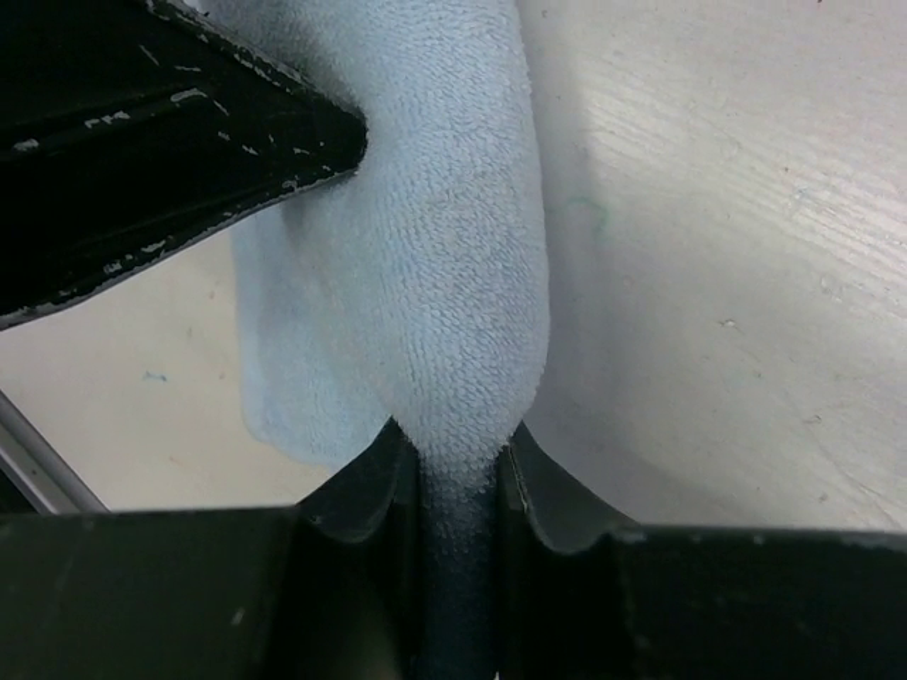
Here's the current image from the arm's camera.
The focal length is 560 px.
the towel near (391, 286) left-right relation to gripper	left
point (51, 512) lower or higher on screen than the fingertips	lower
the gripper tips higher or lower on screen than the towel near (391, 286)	lower
